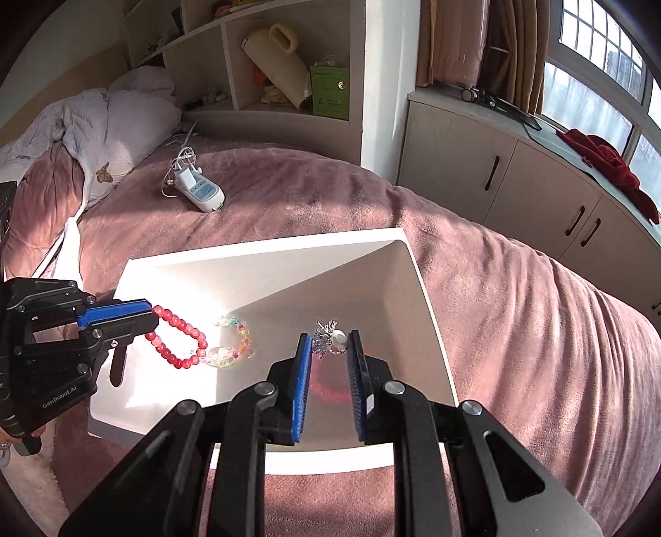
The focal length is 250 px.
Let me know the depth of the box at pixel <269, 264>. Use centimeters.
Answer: The box at pixel <269, 264> sits about 22.7cm away.
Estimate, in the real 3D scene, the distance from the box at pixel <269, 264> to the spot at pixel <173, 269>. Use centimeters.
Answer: ~9.9cm
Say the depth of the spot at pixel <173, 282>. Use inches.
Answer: I'd say 9.1in.
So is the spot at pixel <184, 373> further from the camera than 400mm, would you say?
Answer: No
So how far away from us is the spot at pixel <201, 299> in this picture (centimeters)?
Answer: Maybe 26.0cm.
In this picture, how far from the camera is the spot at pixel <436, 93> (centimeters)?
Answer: The camera is 66.0cm from the spot at pixel <436, 93>.
